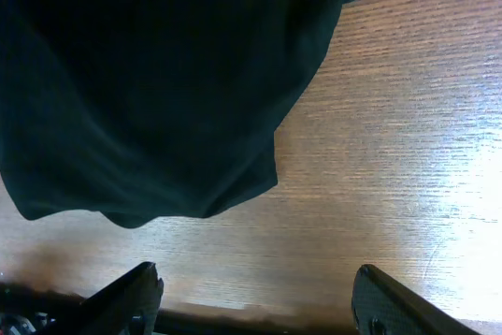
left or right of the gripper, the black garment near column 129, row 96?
left
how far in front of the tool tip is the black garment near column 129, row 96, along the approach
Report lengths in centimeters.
10.7
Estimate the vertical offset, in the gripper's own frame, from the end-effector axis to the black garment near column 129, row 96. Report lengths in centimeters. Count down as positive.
-3.5
